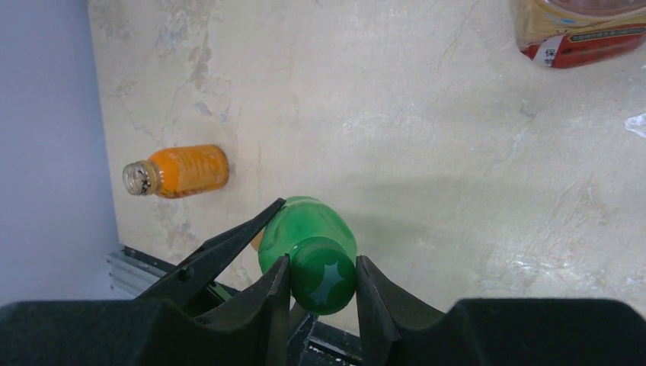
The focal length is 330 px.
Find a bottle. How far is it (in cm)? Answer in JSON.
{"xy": [182, 171], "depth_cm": 38.6}
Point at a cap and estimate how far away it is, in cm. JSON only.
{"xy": [321, 274], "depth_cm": 13.1}
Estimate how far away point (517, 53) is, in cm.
25.4
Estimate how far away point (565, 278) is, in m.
0.263
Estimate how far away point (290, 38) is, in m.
0.360
